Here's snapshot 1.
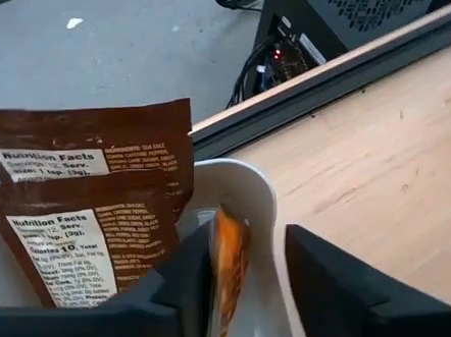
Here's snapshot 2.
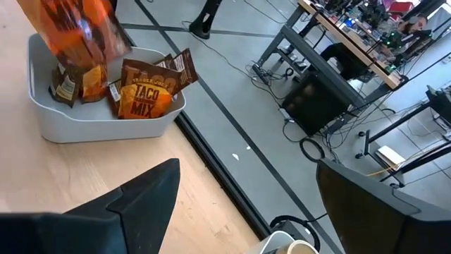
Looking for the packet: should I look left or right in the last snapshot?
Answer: left
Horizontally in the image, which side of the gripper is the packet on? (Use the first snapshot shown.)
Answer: left
